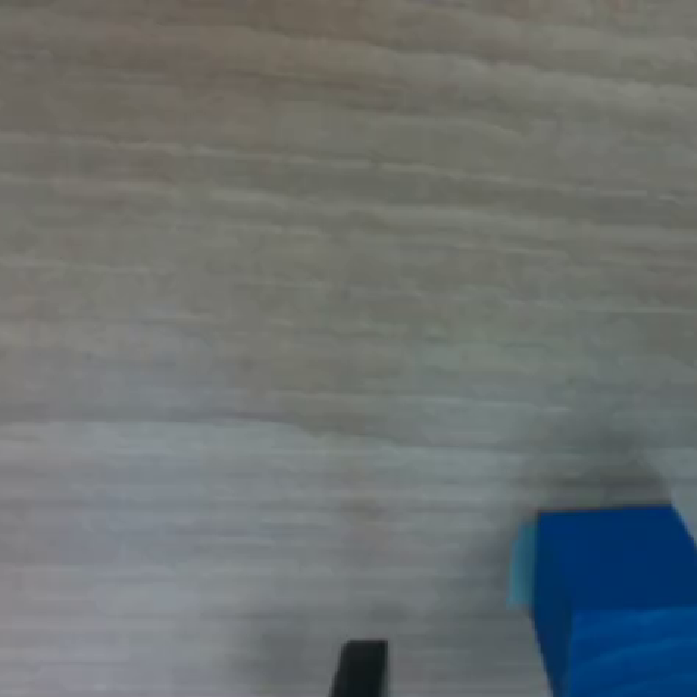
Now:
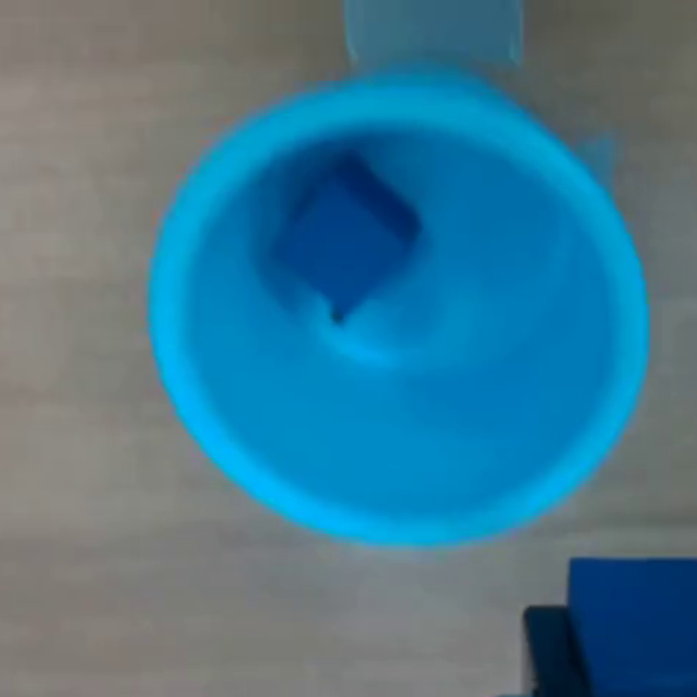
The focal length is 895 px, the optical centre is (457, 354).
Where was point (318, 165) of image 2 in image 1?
out of view
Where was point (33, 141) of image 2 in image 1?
out of view
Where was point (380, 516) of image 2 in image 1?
out of view
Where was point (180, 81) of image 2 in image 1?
out of view
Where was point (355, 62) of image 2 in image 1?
out of view
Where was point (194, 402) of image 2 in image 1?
out of view
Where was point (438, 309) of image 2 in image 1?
out of view
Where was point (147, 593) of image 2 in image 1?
out of view
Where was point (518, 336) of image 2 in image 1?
out of view
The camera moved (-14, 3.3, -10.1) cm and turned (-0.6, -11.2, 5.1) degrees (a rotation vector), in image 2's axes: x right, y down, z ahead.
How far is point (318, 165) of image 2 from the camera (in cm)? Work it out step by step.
In image 1: out of view, so can't triangulate
Estimated depth ≈ 22.3 cm
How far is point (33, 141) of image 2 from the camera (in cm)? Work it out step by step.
In image 1: out of view, so can't triangulate
Estimated depth ≈ 23.9 cm
